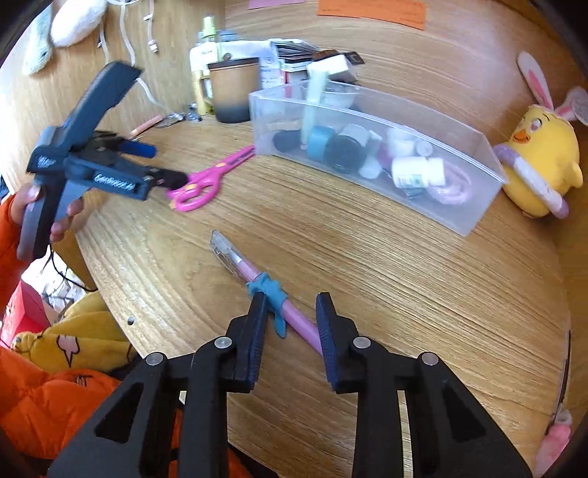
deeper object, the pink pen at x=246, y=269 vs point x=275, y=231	point x=275, y=231
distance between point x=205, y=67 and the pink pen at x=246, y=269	16.1 inches
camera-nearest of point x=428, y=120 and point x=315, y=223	point x=315, y=223
